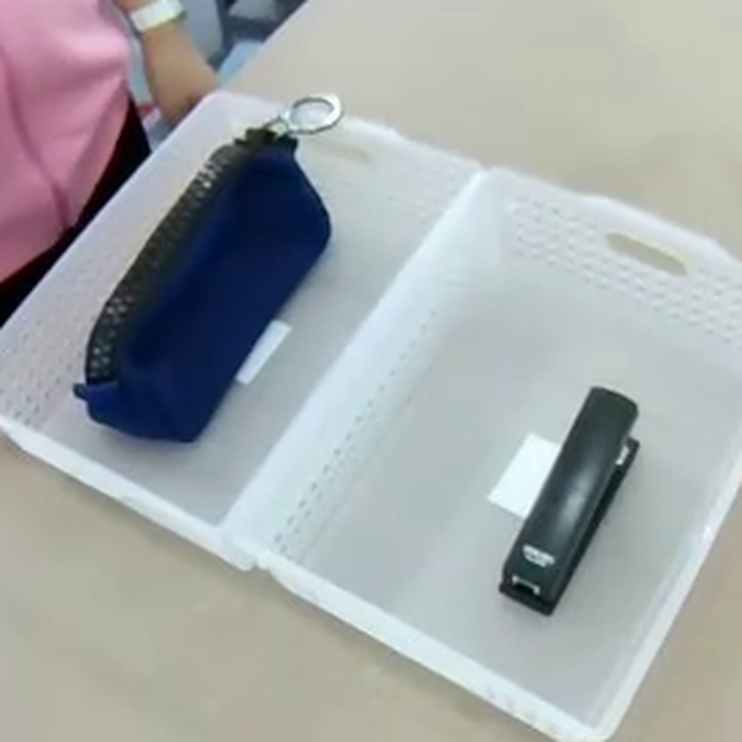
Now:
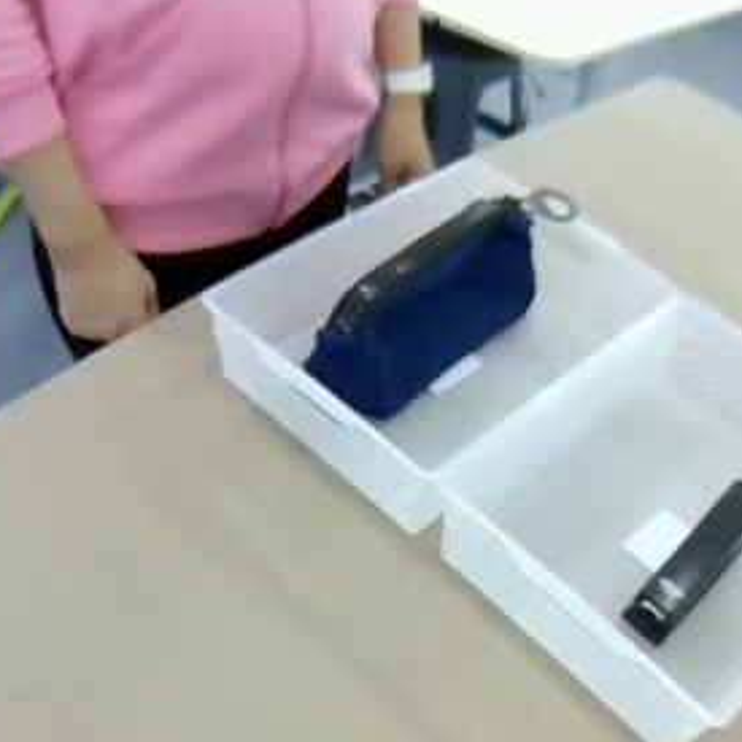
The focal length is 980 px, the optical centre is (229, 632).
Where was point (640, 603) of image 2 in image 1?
[511, 578]
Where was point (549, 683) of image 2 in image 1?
[433, 698]
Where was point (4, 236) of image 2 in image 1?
out of view
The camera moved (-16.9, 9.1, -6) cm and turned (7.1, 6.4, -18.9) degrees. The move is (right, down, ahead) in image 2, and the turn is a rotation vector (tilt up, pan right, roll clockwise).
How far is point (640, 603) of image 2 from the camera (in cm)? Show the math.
Match in image 1: (511, 578)
Lens distortion: too large to triangulate
Estimated depth ≈ 56.8 cm
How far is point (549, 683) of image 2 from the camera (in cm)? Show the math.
Match in image 1: (433, 698)
Lens distortion: too large to triangulate
Estimated depth ≈ 57.3 cm
